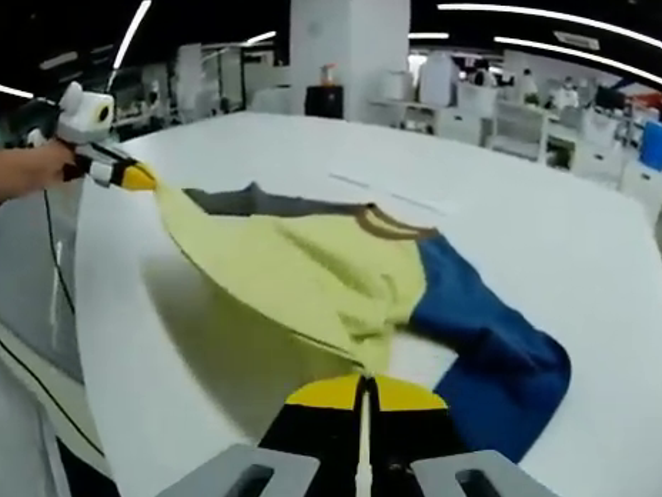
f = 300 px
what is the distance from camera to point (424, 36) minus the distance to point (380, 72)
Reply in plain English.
2.00 m more distance.
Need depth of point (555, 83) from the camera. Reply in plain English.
It's roughly 4.13 m from the lens.
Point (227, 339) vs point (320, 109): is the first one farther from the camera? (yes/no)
no
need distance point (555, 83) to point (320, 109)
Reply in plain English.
It comes to 5.15 m.
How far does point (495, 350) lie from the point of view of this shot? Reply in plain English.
Estimated at 0.22 m.
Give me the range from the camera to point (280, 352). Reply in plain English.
0.26 m, roughly.
